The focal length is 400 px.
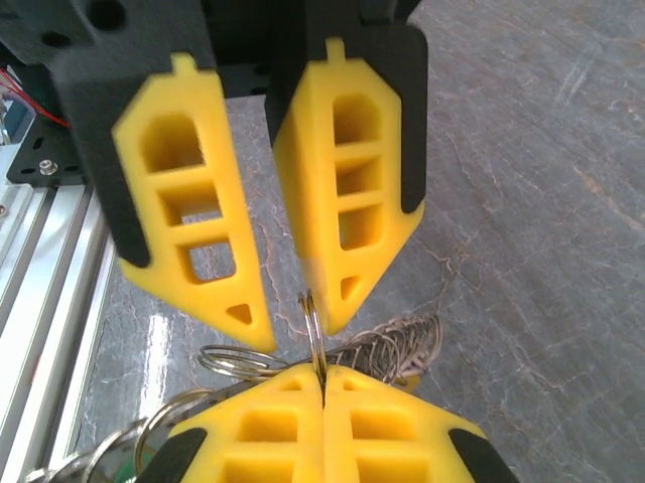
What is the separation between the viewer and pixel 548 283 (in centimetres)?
28.2

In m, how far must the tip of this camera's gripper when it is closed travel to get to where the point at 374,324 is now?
0.173

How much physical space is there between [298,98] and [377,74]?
0.018 m

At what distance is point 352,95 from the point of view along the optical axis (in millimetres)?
81

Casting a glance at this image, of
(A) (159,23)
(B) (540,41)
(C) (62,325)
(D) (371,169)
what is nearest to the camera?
(A) (159,23)

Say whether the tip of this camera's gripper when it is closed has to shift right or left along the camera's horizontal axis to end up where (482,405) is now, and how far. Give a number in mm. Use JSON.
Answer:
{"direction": "right", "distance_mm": 92}

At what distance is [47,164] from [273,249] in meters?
0.210

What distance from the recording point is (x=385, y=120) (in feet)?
0.278

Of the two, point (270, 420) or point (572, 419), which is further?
point (572, 419)

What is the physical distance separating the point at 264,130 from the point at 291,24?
0.301m

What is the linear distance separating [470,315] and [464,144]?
0.176 meters

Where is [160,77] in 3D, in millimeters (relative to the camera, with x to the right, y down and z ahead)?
(-29, -28, 69)

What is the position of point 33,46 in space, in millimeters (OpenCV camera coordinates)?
(-64, -42, 86)

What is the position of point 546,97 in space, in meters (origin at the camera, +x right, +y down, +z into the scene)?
(0.234, -0.150, 0.415)

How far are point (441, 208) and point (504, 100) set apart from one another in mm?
176

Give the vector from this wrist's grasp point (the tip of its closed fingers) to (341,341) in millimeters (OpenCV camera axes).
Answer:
(9, 32, 162)

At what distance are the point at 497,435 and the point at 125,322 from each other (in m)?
0.240

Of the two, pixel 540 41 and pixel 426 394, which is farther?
pixel 540 41

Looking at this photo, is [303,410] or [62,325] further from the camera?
[62,325]

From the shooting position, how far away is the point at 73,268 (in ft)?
0.935

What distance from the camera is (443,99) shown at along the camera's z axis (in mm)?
408

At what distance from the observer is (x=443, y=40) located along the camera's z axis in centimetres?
47.9

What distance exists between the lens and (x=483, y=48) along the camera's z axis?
46.9 cm

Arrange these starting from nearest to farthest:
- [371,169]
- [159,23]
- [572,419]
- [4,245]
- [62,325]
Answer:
[159,23] < [371,169] < [572,419] < [62,325] < [4,245]

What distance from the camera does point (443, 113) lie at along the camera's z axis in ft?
1.295

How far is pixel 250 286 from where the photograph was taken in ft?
0.278

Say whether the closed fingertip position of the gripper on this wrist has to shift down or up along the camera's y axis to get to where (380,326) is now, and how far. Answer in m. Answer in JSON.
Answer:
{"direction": "down", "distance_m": 0.023}
